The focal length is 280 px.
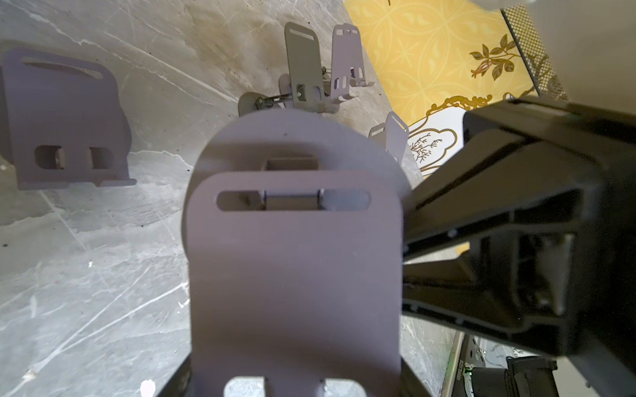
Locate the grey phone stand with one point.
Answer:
(294,290)

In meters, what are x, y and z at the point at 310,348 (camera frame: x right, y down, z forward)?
(-0.002, 0.037, 0.073)

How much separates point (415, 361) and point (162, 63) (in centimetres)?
47.0

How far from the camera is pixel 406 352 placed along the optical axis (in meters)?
0.405

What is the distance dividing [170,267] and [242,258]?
6.51 inches

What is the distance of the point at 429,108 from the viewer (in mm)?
712

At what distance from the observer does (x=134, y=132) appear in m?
0.215

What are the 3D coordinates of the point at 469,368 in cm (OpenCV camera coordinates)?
(25.4, 27.4, 50.9)

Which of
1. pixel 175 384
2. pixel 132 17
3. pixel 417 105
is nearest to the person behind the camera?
pixel 175 384

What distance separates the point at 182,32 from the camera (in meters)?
0.287

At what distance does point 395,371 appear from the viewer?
0.075 meters

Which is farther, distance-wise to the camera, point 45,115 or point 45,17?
point 45,17

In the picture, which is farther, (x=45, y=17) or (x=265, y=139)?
(x=45, y=17)

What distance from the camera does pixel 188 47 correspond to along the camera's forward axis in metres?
0.287

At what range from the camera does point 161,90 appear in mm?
247

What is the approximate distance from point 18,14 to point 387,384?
300 millimetres

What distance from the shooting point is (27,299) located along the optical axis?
0.139m

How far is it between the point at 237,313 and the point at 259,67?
355 mm
